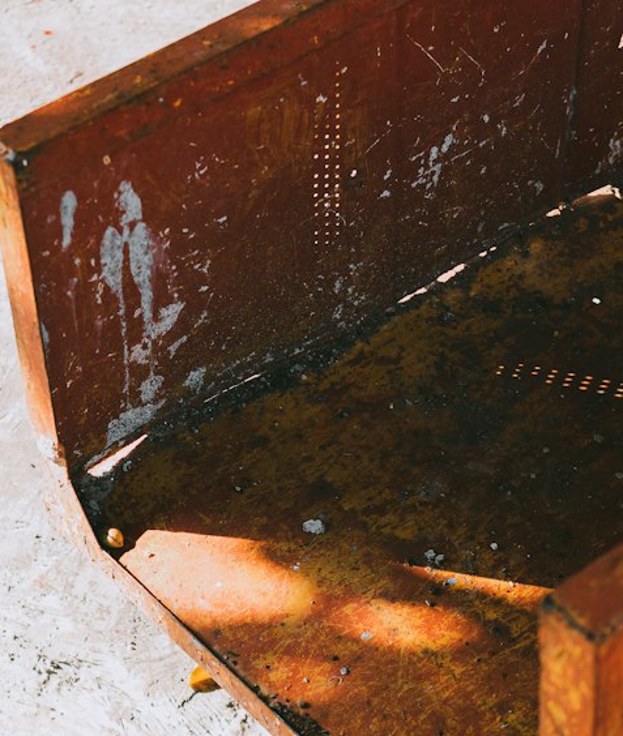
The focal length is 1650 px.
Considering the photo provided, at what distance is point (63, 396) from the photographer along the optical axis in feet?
11.3

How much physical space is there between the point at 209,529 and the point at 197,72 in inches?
37.2

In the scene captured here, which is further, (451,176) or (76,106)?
(451,176)

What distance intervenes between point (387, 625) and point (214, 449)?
24.5 inches

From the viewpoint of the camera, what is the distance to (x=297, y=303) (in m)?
3.81

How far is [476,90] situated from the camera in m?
3.87

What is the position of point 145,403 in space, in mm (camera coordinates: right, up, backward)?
(-367, -80, -3648)

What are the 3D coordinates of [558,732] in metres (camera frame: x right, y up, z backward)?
(0.33, -0.49, -2.19)

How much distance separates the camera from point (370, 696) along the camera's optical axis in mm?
3168

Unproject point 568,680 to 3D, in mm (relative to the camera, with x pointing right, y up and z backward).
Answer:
(331, -402, -2104)

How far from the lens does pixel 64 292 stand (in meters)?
3.31

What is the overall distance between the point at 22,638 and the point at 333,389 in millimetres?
1032

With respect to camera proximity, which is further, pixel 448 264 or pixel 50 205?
pixel 448 264

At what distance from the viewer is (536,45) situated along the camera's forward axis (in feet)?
12.9

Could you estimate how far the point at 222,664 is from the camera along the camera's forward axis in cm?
321

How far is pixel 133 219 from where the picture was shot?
3.35 m

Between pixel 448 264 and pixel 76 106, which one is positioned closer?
pixel 76 106

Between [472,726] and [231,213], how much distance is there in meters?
1.20

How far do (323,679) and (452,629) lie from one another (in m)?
0.29

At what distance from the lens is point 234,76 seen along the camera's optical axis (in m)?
3.33

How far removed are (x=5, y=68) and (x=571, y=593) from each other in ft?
14.2
